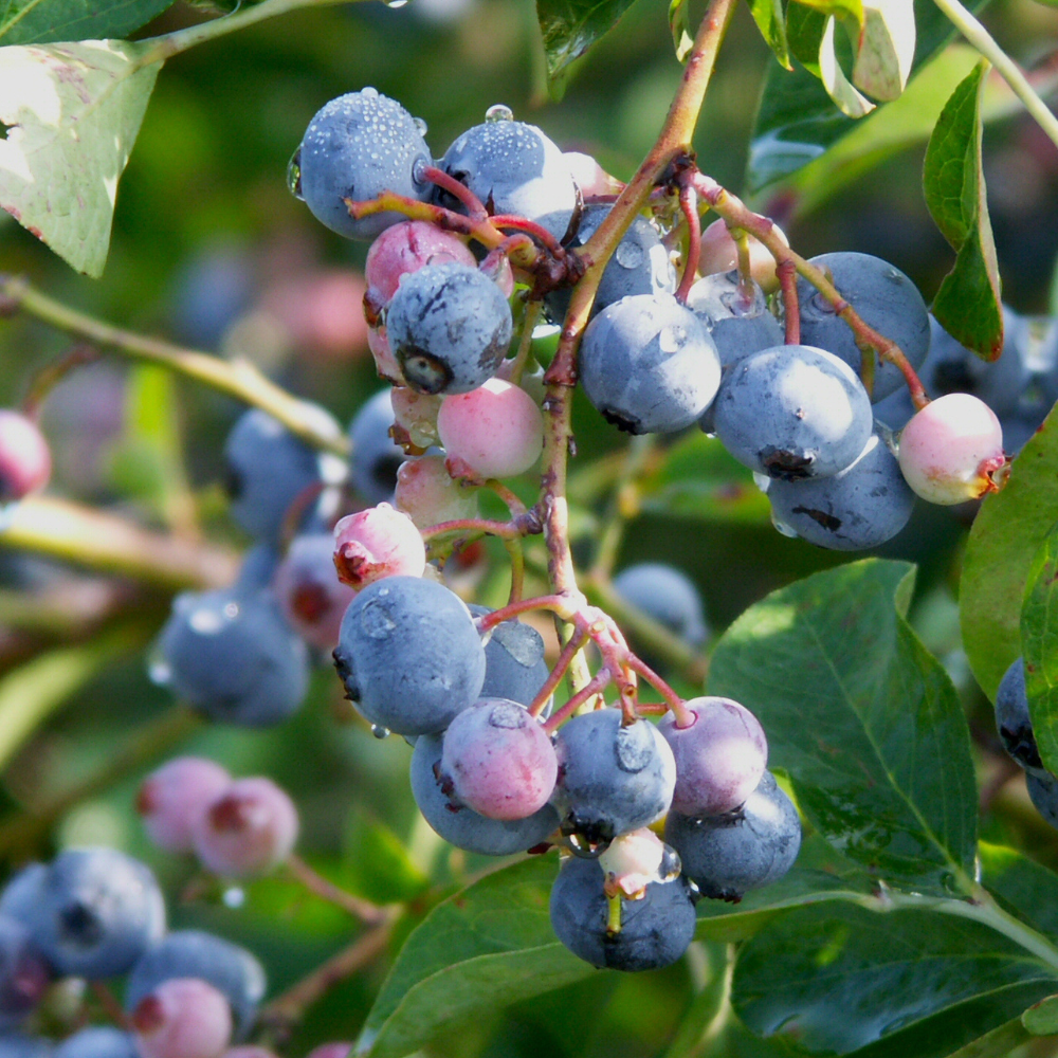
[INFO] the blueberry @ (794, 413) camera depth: 20.1 centimeters
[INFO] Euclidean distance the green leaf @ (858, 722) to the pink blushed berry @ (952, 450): 4.2 centimeters
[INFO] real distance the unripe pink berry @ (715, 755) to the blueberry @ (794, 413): 3.3 centimeters
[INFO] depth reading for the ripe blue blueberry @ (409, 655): 19.2 centimeters
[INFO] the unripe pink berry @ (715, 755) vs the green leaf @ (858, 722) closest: the unripe pink berry
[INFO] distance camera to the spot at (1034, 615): 21.5 centimeters
